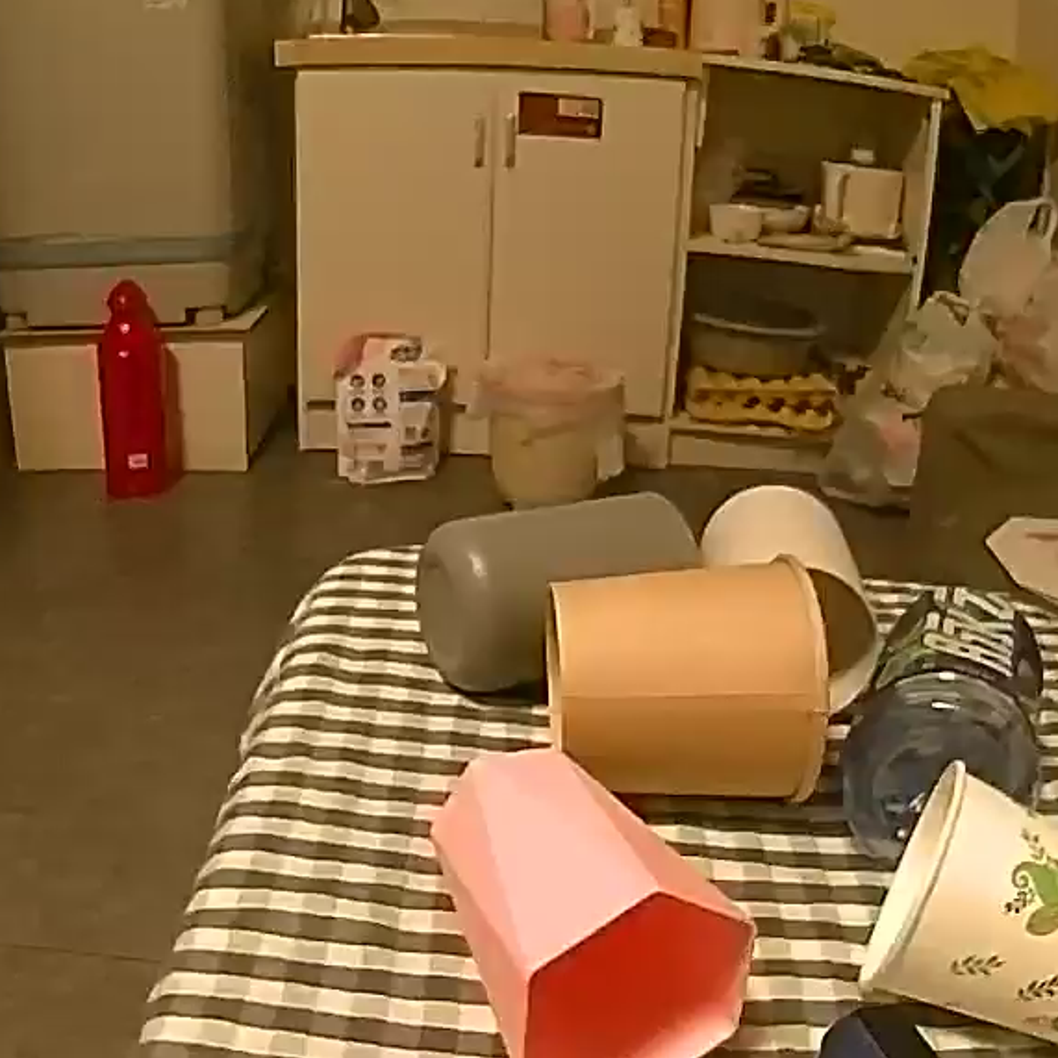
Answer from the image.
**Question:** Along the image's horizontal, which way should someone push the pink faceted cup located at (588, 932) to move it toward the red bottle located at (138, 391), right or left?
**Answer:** left

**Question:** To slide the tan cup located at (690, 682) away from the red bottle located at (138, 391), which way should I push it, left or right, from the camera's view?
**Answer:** right

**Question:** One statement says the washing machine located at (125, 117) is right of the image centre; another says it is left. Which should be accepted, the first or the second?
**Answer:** the second

